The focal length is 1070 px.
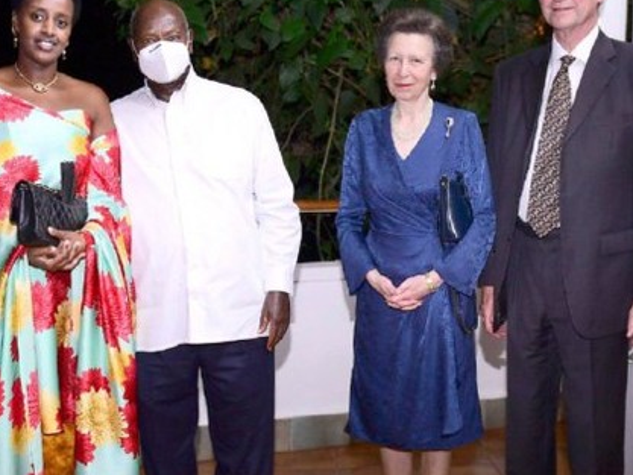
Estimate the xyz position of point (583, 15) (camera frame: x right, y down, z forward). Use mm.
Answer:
(678, -562, 2745)

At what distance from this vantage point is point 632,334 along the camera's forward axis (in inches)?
111

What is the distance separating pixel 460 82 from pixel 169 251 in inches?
96.2

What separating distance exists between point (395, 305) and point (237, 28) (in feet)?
8.39

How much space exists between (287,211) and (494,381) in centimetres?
214

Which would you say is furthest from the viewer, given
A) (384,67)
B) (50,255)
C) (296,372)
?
(296,372)

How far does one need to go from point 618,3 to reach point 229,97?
1.32 meters

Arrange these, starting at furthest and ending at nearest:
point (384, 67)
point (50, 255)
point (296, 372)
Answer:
1. point (296, 372)
2. point (384, 67)
3. point (50, 255)

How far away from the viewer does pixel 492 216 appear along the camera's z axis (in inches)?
114

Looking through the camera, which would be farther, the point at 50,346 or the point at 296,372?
the point at 296,372

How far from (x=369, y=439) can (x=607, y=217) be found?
88cm

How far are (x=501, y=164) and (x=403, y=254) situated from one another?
14.6 inches

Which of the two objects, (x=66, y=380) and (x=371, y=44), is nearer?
(x=66, y=380)

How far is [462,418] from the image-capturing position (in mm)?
2881

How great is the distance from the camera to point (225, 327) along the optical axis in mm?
2889

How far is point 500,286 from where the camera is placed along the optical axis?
2949 mm

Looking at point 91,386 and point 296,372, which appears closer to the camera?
point 91,386

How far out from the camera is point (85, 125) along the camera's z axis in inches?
102

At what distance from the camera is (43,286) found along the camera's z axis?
2.56 metres

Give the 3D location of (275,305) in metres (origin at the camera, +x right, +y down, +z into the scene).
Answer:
(-0.11, 0.19, 2.97)

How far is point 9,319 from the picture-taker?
2.52 m

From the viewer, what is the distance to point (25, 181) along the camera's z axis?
246 cm

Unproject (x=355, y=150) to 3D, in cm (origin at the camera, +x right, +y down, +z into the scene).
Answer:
(11, -24, 303)
